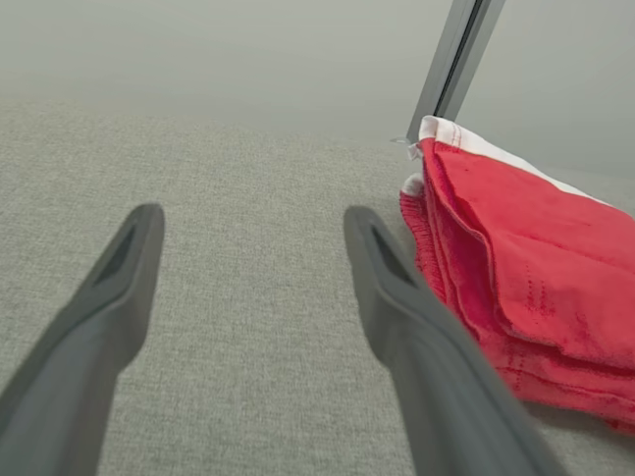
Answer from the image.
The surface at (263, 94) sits 69.8 cm from the camera.
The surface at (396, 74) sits 69.0 cm from the camera.
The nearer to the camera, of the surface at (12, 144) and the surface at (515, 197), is the surface at (515, 197).
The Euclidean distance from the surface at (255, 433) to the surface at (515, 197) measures 17.6 cm.
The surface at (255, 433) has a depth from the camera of 18.7 cm.
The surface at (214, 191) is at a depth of 30.1 cm.
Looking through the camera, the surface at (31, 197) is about 26.2 cm away.
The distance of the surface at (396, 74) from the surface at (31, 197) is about 55.5 cm.
